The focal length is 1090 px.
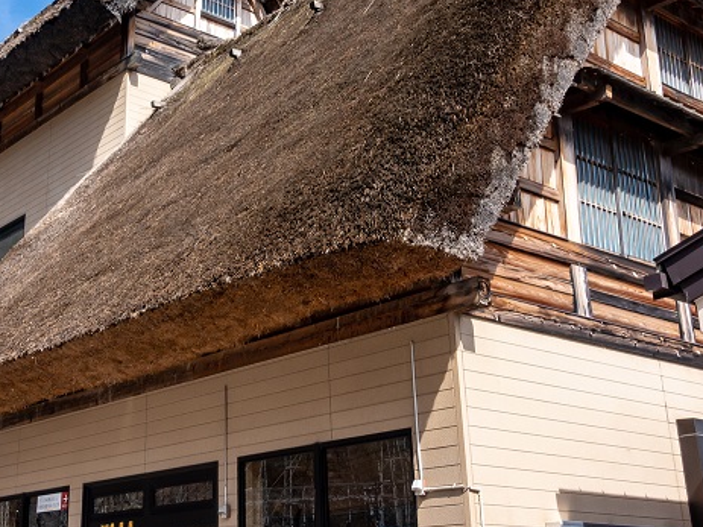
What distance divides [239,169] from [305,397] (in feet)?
5.99

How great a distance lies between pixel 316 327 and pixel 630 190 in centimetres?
300

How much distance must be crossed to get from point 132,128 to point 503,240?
19.8 feet

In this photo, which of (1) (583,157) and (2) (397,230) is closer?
(2) (397,230)

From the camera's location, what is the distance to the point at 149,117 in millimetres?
12412

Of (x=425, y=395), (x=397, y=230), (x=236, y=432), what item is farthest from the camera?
(x=236, y=432)

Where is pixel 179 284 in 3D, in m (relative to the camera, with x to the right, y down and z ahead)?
(-1.15, 0.14, 7.28)

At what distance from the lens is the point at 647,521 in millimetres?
8124

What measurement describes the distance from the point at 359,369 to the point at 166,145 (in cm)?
410

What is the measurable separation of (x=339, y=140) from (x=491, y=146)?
140 cm

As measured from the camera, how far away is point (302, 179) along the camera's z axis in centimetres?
713

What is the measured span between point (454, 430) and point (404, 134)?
1.86 m

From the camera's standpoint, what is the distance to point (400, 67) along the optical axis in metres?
7.58

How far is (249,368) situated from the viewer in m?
8.50

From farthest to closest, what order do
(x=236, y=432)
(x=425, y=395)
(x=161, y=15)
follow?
1. (x=161, y=15)
2. (x=236, y=432)
3. (x=425, y=395)

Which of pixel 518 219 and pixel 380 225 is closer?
pixel 380 225

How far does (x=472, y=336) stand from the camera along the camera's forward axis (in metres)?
7.21

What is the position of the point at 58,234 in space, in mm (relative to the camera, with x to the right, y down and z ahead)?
(-2993, -286, 10933)

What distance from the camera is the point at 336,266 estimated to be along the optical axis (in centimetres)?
644

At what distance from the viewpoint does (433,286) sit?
7.20 metres

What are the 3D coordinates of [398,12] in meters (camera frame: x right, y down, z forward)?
(0.38, -2.04, 8.88)

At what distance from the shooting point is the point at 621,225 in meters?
8.99
